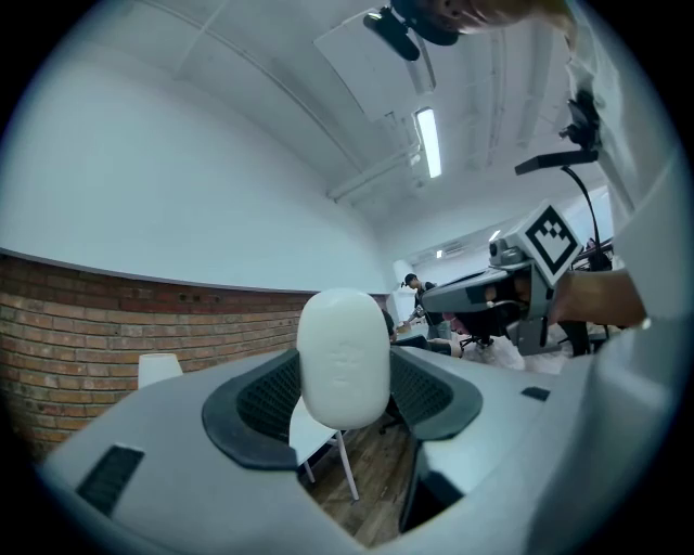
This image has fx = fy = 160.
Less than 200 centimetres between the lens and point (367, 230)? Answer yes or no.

no

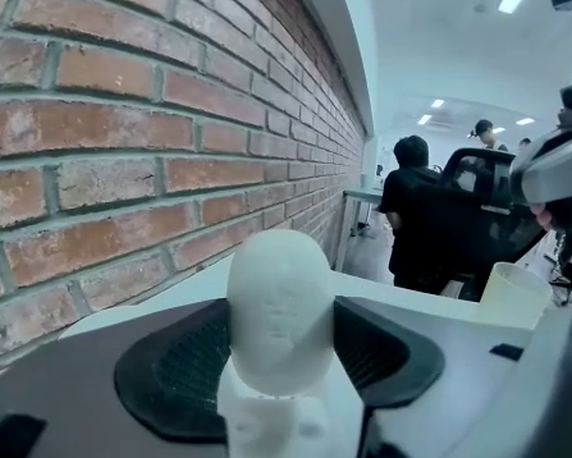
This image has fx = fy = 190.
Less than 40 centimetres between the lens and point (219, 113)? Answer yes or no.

yes

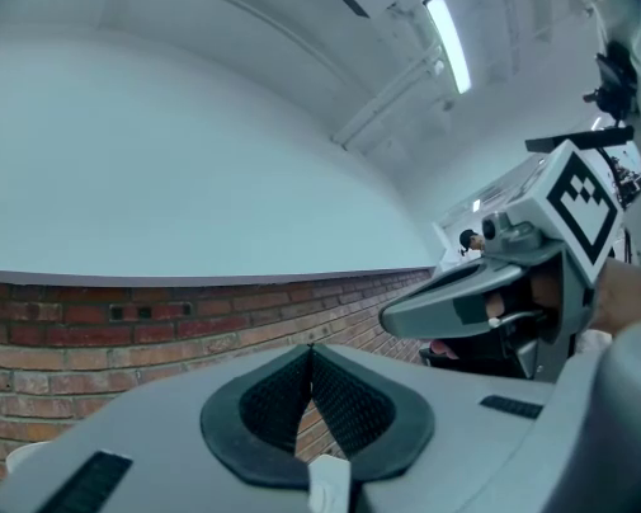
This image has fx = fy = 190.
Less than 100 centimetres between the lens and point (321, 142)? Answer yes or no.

no

